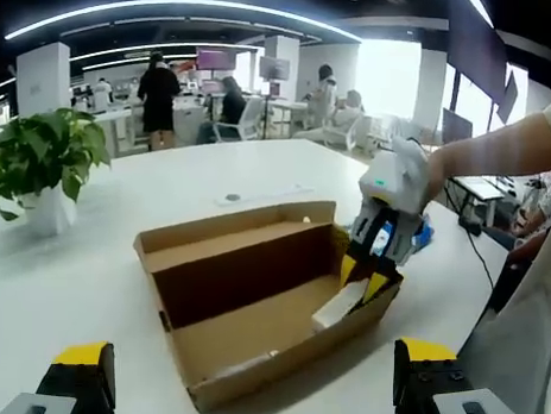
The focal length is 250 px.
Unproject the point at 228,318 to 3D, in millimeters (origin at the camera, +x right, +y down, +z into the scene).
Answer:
(-64, 153, 317)

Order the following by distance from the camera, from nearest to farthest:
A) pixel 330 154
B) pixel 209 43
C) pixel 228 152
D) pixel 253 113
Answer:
pixel 228 152
pixel 330 154
pixel 253 113
pixel 209 43

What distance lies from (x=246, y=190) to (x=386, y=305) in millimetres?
490

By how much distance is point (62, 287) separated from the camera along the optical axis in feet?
0.993

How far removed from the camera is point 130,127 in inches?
105.31

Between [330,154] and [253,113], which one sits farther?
[253,113]

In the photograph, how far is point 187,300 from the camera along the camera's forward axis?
0.299 m

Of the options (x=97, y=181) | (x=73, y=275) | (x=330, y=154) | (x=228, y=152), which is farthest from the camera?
(x=330, y=154)

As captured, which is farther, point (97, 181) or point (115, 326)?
point (97, 181)

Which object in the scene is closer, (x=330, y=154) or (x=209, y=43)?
(x=330, y=154)

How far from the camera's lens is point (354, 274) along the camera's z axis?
32.1cm

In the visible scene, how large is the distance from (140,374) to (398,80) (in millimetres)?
5834

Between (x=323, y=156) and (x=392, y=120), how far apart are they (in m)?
4.245

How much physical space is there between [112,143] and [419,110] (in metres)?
5.326

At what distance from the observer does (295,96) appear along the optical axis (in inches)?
234.10

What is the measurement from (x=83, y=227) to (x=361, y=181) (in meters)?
0.588

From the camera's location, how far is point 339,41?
5270 millimetres

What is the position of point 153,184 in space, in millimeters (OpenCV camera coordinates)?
(-366, -74, 696)

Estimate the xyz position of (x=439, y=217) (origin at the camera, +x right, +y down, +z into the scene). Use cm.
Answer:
(54.6, 1.8, 70.1)

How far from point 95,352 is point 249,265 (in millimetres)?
273

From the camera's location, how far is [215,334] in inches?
11.42

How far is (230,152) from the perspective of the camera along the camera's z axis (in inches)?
40.85

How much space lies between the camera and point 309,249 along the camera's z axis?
39.6 cm
